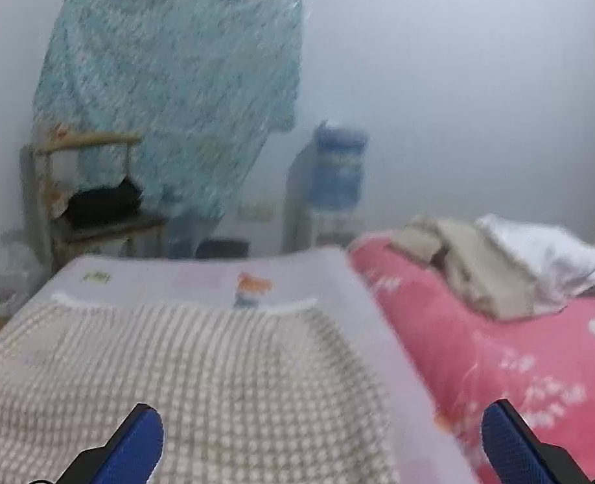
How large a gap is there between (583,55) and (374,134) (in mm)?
1442

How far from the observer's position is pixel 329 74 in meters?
1.720

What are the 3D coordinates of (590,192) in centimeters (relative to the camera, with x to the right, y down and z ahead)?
(181.1, -38.9, 202.8)

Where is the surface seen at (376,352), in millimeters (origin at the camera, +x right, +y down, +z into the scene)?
(88, 122, 430)

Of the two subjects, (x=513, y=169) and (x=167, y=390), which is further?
(x=513, y=169)

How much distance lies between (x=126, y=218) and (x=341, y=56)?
45.65 inches

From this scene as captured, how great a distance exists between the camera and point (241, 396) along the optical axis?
319mm

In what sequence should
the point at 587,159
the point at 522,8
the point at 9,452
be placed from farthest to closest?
the point at 587,159, the point at 522,8, the point at 9,452

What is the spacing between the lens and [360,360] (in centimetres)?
36.4

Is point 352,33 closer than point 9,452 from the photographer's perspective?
No

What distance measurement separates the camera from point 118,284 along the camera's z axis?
590 millimetres

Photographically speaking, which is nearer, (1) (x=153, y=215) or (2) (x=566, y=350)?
(2) (x=566, y=350)

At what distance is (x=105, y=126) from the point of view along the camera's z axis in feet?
5.499

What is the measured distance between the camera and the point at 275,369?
0.355 metres

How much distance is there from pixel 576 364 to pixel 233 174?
164.0 cm

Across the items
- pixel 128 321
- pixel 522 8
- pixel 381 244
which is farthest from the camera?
pixel 522 8

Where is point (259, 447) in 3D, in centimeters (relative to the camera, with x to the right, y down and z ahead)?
(-3.0, 15.2, 27.1)

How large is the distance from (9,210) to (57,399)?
1711 millimetres

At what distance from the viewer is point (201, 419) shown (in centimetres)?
28.2

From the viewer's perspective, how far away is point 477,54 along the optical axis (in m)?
1.731

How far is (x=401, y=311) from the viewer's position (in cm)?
54.2

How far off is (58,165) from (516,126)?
2.227 metres

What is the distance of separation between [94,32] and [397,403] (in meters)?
1.978
